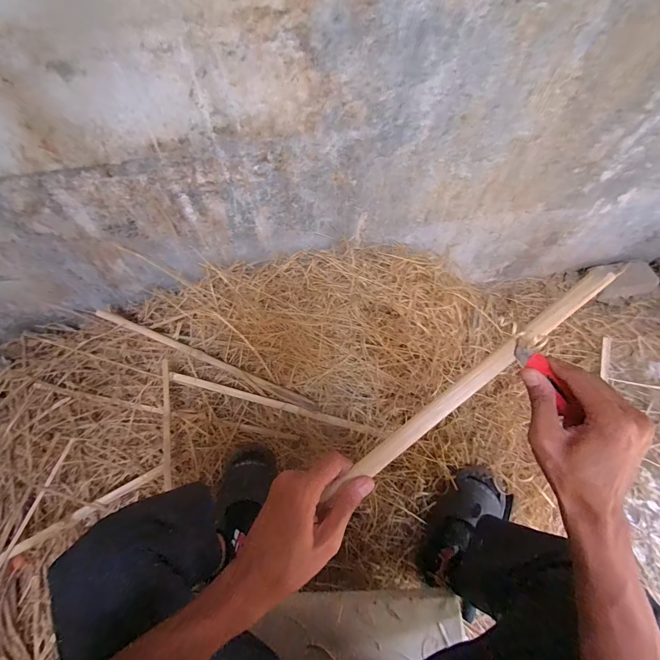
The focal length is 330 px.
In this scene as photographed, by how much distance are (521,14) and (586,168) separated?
44.3cm

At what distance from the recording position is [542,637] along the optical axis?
392 mm

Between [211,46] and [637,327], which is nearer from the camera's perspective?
[211,46]

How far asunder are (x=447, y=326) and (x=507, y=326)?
0.245 metres

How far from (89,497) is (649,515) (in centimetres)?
139.6

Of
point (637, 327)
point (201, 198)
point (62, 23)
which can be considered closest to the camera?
point (62, 23)

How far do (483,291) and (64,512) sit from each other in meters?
1.306

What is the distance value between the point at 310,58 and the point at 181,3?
198mm

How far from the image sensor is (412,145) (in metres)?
0.697

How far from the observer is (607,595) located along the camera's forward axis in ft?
0.911

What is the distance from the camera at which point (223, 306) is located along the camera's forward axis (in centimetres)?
93.6

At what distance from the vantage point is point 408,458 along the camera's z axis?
0.812 meters

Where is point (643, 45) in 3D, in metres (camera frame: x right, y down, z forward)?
(0.564, -0.513, 0.596)

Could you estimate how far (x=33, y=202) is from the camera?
0.698 m

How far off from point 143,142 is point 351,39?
1.366 feet

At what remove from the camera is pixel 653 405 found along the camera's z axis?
0.959 metres

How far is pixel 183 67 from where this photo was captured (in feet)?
1.753

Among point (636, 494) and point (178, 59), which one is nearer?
point (178, 59)

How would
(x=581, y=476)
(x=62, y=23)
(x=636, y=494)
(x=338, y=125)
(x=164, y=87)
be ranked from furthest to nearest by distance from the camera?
(x=636, y=494) > (x=338, y=125) > (x=164, y=87) > (x=62, y=23) > (x=581, y=476)

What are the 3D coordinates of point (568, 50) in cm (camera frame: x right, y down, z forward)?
(42.0, -49.1, 58.1)

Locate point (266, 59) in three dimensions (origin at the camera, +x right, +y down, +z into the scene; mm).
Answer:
(-104, -448, 547)

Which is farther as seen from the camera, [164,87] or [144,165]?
[144,165]

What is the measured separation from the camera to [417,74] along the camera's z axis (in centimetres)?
58.3
